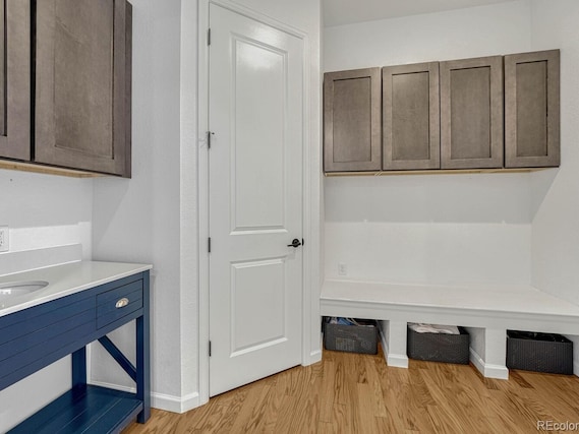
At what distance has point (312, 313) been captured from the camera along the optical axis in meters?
2.38

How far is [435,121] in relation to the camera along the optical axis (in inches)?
99.8

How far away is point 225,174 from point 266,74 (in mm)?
759

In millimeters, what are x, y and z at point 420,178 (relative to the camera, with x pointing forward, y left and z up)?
(2921, -1184, 350)

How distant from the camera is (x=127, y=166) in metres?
1.79

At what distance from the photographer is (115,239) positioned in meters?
1.85

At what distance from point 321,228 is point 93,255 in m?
1.61

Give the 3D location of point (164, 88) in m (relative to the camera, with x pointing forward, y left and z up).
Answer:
(1.77, 0.71, 0.73)

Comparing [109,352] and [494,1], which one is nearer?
[109,352]

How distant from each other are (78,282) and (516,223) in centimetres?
322

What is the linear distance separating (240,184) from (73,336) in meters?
1.18

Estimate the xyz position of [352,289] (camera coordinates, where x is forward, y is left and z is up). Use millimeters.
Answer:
(2704, -529, -612)

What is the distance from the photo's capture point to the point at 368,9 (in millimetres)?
2785

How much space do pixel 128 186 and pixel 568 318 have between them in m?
2.92

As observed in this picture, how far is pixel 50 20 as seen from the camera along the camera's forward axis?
1.30 metres

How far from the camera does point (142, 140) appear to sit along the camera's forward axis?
1.81 m

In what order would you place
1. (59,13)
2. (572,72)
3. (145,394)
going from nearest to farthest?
1. (59,13)
2. (145,394)
3. (572,72)

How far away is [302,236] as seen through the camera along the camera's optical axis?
232 centimetres

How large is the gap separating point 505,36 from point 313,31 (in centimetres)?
172

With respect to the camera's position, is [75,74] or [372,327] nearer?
[75,74]

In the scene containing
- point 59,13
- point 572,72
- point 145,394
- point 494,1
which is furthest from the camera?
point 494,1

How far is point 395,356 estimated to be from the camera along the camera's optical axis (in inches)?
94.3

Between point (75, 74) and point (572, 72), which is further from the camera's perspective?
point (572, 72)
